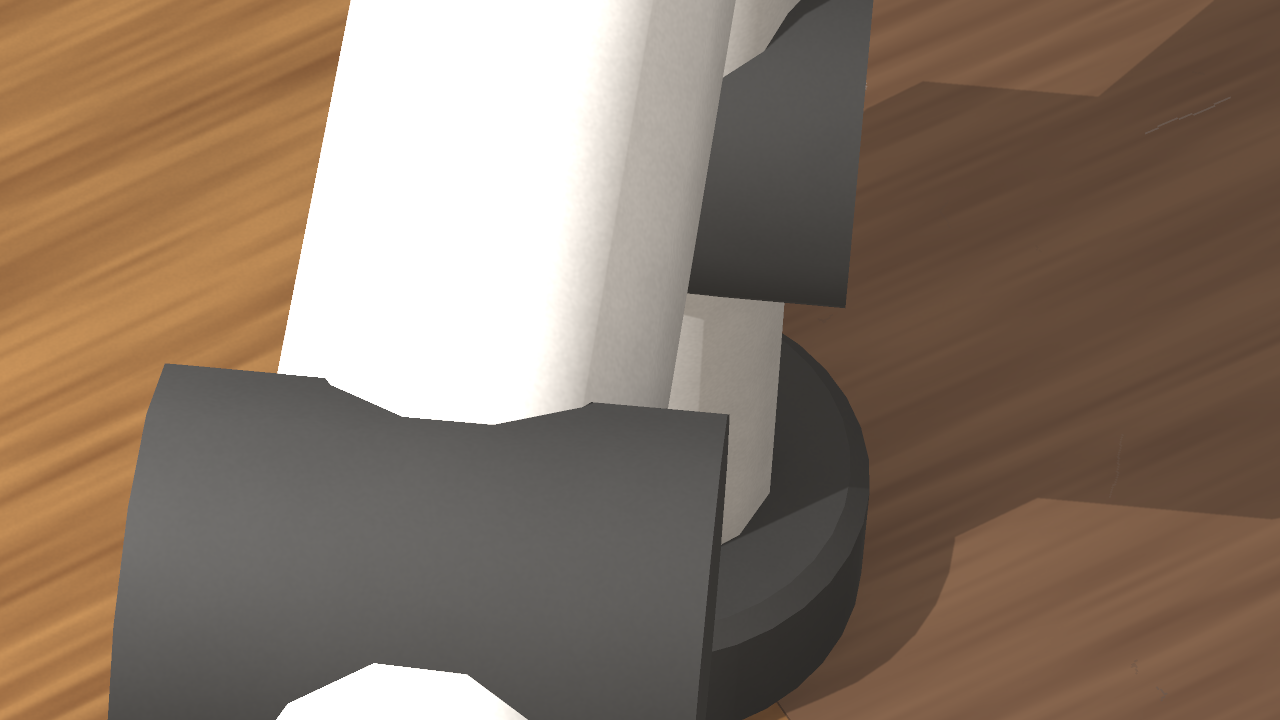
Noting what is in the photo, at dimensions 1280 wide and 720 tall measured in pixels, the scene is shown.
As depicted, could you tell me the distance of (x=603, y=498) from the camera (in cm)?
66.5

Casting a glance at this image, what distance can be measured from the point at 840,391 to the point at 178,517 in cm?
37.4

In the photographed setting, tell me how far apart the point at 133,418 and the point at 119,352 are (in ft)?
0.06

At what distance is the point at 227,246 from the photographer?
42.67 inches

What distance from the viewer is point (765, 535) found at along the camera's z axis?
99.6cm

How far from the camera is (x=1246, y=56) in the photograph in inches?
44.23

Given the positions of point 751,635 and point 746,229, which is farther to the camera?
point 751,635

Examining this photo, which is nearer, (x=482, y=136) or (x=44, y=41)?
(x=482, y=136)

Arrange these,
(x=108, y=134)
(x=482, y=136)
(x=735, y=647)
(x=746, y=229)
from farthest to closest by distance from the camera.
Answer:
(x=108, y=134) → (x=735, y=647) → (x=746, y=229) → (x=482, y=136)

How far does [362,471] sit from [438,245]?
0.04m

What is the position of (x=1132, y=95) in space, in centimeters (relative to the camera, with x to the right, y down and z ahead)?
(10.6, -5.7, 111.6)

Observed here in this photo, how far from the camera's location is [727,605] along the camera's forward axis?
985mm

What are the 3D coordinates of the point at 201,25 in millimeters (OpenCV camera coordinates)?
(-95, -73, 1122)

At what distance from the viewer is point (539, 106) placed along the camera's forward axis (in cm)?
69.3

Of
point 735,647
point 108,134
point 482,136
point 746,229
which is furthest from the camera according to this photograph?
point 108,134

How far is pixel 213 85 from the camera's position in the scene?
3.647ft

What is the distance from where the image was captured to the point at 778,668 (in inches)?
39.38

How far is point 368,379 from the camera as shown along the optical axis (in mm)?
681

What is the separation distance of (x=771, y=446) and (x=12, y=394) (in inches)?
6.63

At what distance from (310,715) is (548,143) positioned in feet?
0.28

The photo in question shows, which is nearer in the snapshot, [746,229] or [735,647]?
[746,229]

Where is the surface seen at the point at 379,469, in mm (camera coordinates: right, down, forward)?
(-34, 14, 667)

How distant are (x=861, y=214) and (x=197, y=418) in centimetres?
43.5
